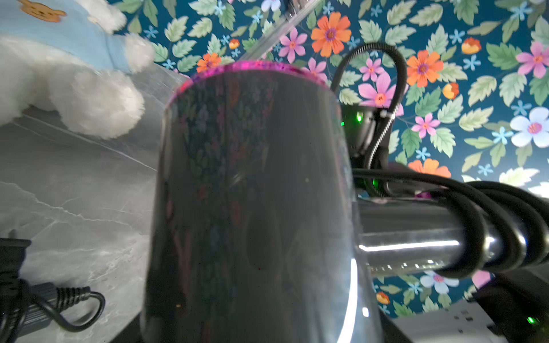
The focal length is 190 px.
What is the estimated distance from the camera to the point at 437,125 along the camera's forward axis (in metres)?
0.512

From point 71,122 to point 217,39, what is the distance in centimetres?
49.2

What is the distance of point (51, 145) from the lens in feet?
0.788

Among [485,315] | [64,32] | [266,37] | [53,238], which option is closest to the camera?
[53,238]

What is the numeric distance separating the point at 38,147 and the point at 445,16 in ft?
2.758

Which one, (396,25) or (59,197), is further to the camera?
(396,25)

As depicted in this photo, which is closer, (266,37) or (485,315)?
(485,315)

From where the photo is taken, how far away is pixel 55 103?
18.8cm

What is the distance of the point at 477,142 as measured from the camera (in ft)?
1.587

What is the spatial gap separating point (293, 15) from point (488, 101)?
56.6 cm

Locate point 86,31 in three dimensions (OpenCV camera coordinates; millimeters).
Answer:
(-230, -171, 247)

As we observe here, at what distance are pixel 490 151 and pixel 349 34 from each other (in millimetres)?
469

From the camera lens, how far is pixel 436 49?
49.7 cm

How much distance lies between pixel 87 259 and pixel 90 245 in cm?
1.6

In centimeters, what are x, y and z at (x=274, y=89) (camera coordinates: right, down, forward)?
(0.3, -2.4, 5.8)

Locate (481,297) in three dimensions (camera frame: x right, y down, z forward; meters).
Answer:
(0.334, 0.179, 0.295)

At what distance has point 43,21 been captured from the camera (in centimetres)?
21.3

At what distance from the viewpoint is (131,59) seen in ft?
0.972

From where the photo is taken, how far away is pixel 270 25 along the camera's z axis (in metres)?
0.612

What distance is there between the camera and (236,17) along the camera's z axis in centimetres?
53.8

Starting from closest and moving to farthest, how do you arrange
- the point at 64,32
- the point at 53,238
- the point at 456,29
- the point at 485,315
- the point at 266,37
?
the point at 53,238, the point at 64,32, the point at 485,315, the point at 456,29, the point at 266,37

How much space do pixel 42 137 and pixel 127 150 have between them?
0.098 metres

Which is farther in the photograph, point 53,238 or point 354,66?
point 354,66
